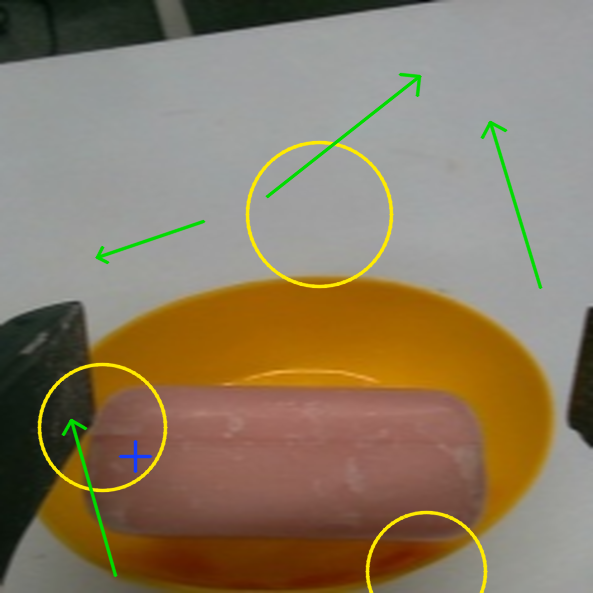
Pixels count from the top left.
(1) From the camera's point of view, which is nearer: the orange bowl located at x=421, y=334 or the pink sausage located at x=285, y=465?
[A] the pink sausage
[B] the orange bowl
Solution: A
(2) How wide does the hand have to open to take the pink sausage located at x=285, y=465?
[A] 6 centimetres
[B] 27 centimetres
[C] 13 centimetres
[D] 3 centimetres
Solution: D
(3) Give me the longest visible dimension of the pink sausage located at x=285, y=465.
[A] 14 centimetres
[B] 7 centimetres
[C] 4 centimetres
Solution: B
